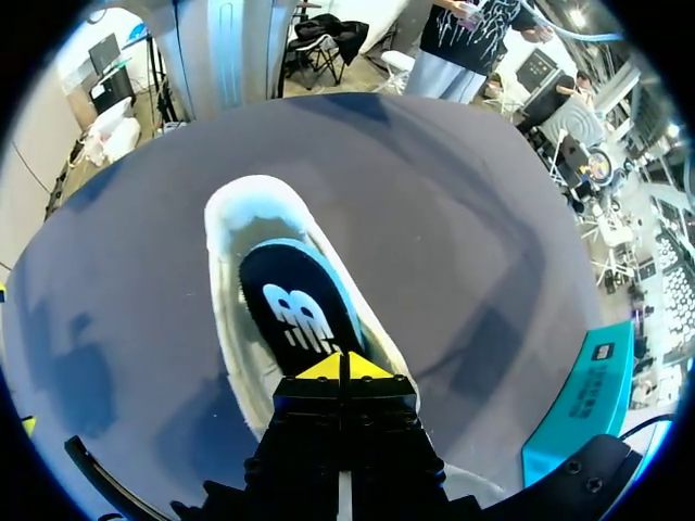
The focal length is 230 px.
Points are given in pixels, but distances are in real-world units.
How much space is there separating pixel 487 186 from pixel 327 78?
2.02 m

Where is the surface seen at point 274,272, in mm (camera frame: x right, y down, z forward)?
(-33, 3, 103)

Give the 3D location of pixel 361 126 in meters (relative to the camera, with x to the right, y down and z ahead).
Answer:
(0.022, -0.198, 0.283)

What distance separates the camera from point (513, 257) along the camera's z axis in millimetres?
274

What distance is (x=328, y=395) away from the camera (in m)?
0.07

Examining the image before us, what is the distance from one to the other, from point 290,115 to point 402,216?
0.685 ft

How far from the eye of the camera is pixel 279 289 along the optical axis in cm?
10.7

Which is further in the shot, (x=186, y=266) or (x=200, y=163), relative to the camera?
(x=200, y=163)

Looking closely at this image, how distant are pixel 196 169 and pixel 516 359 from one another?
464 mm

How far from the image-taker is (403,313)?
0.21 metres

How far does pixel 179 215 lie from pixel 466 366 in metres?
0.34

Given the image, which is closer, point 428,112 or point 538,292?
point 538,292

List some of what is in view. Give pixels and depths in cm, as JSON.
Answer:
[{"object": "insole", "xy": [298, 316], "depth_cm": 11.5}]

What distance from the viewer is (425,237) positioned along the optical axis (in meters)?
0.24

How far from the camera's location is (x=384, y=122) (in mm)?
299

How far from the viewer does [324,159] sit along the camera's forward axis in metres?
0.25

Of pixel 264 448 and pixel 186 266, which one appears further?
pixel 186 266

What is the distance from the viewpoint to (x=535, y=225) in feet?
1.06
